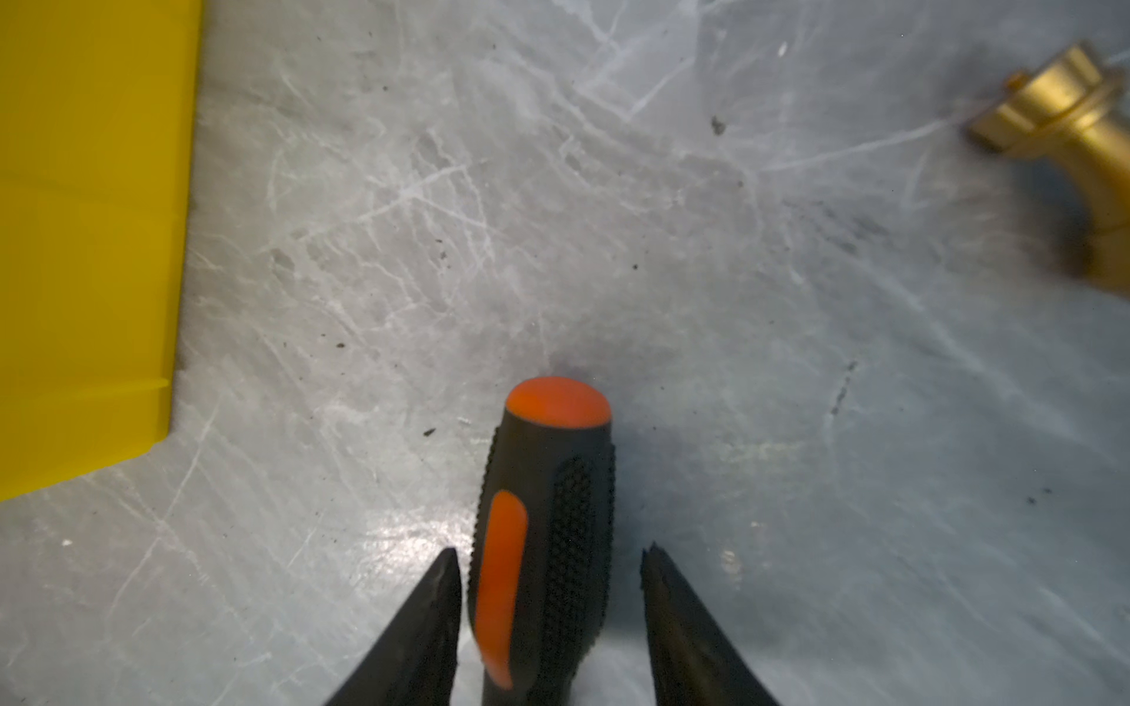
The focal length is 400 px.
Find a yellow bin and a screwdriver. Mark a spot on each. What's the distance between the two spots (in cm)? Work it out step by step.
Yellow bin: pixel (96, 62), depth ≈ 8.5 cm
Screwdriver: pixel (543, 528), depth ≈ 8.0 cm
Difference in the image plane ≈ 13.4 cm
Depth difference = 8.5 - 8.0 = 0.5 cm
Total distance = √(difference in the image plane² + depth difference²) = √(13.4² + 0.5²) = 13.4 cm
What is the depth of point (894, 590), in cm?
9.7
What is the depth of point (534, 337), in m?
0.105
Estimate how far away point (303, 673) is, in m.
0.118
